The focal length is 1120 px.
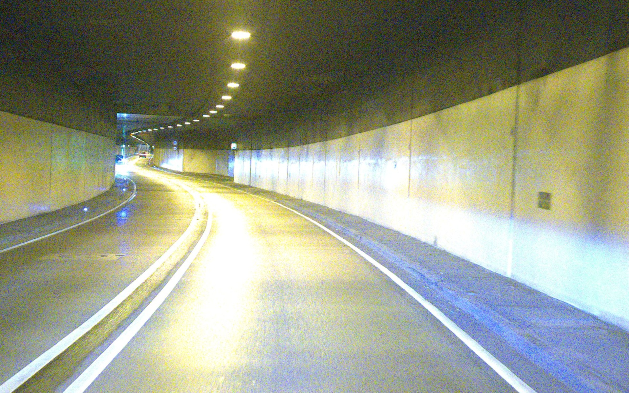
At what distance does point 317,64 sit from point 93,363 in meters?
27.3

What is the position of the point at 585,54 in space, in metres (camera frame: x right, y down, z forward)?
(3.02, -1.52, 12.42)

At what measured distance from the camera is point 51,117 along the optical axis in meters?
32.6

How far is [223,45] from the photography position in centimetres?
2938

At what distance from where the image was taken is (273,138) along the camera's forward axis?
242 feet

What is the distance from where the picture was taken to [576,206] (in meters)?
12.5

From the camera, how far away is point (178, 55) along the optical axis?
110 feet

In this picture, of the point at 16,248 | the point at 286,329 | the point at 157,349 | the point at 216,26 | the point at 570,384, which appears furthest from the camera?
the point at 216,26

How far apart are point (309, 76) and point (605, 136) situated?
29.3 m

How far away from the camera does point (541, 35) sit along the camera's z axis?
14567 mm

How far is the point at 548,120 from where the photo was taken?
13.9 metres

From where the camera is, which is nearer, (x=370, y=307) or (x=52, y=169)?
(x=370, y=307)

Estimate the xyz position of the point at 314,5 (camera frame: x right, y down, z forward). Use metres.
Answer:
(0.03, -3.77, 22.79)

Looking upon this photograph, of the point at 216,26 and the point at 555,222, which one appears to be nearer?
the point at 555,222

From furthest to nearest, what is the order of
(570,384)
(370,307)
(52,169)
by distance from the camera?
(52,169), (370,307), (570,384)

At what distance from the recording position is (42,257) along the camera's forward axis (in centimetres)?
1945

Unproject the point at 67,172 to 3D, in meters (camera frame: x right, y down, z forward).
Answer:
(-7.88, -0.63, 36.10)

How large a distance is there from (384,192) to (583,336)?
21288 millimetres

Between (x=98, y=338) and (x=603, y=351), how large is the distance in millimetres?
4556

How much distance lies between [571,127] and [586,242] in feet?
5.03

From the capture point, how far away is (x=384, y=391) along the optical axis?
315 inches

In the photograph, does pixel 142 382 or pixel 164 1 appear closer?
pixel 142 382

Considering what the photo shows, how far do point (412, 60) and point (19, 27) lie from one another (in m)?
9.53
